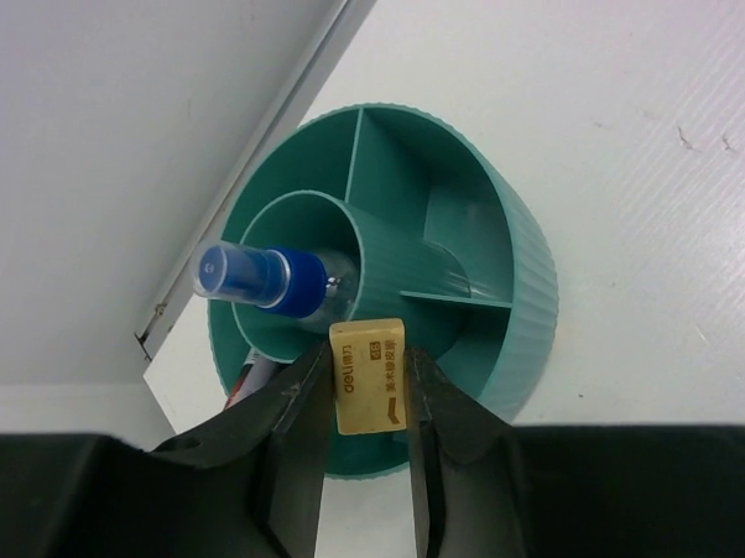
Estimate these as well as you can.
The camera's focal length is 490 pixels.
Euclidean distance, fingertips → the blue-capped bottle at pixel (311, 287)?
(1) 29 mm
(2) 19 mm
(1) 29 mm
